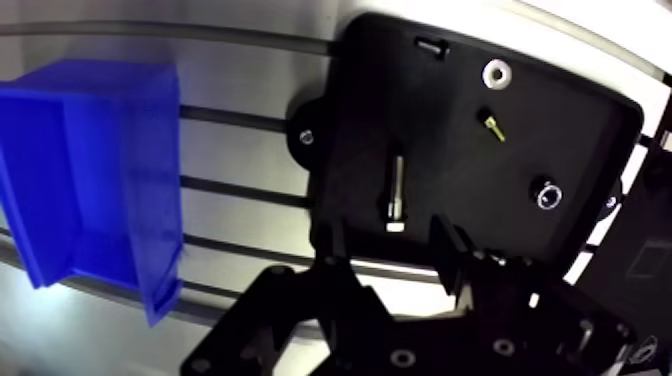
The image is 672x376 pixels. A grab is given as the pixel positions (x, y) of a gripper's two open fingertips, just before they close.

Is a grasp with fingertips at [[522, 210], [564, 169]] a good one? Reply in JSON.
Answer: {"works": true}

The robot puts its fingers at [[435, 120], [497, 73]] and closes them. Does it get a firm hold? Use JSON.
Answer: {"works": false, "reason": "misses"}

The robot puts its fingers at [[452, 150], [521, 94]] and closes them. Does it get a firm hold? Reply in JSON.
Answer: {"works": true}

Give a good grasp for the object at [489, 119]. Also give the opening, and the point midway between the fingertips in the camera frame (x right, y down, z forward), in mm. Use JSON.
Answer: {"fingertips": [[460, 149], [517, 100]], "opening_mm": 46, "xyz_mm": [98, -39, 207]}

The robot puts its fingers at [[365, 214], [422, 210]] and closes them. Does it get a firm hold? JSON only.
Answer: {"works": true}

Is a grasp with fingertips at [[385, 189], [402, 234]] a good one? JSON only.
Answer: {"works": false, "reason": "finger_hits_object"}

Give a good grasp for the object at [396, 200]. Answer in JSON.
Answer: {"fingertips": [[367, 188], [421, 186]]}

